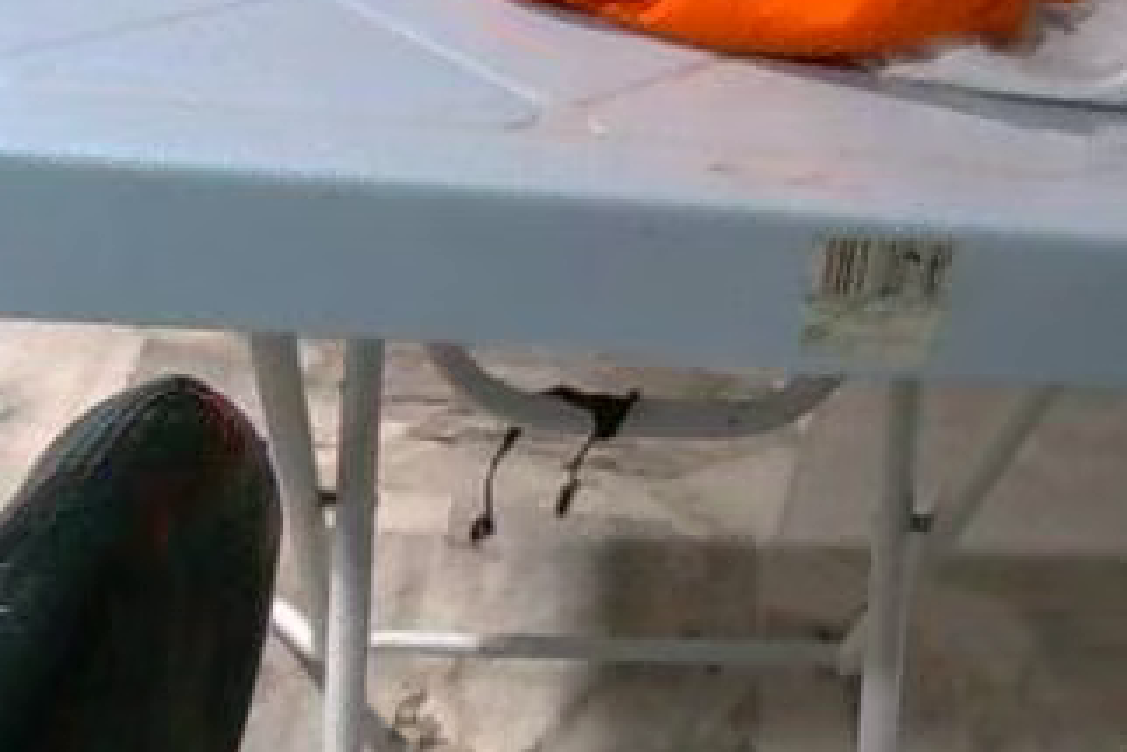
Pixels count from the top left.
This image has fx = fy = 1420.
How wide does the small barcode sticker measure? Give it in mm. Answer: 31
